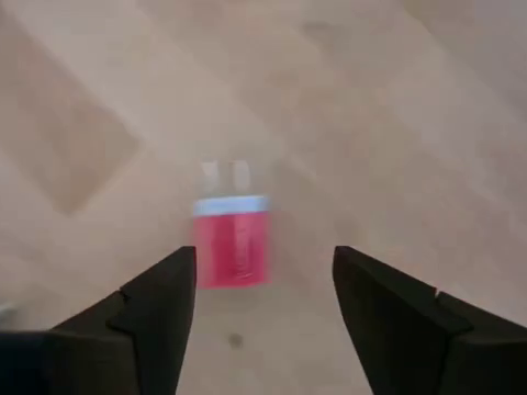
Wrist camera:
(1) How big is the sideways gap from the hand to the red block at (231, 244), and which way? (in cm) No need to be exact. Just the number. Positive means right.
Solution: -1
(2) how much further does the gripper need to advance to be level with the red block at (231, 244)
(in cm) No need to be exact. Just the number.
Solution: 3
